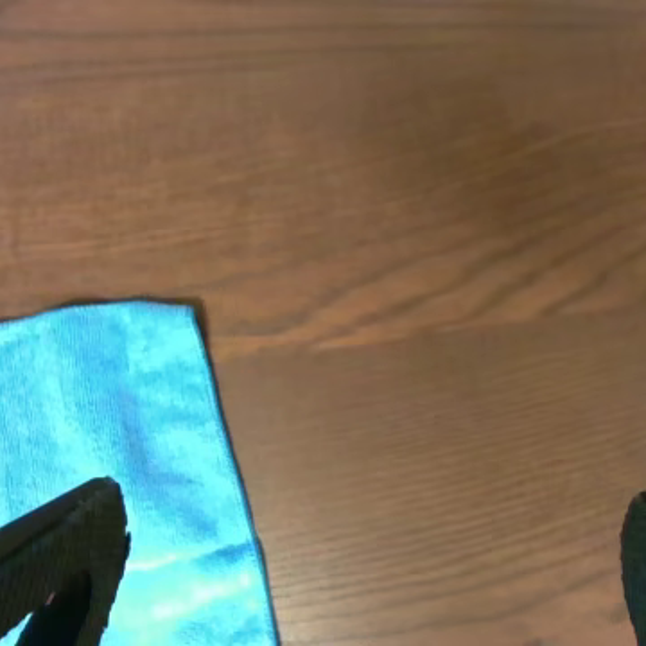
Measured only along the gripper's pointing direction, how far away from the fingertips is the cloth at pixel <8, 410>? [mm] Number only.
207
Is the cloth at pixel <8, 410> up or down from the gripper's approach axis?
down
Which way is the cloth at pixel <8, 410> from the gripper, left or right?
left
